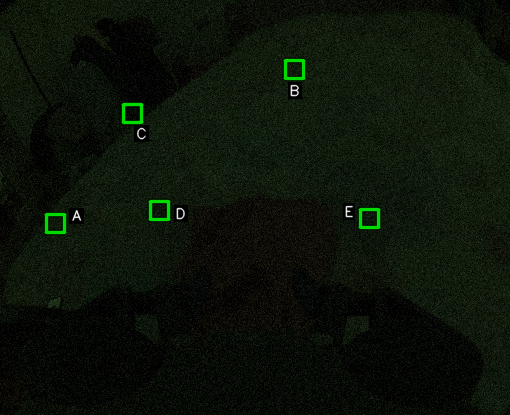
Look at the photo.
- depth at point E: 302 mm
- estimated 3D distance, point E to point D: 379 mm
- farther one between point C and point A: point C
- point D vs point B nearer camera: point D
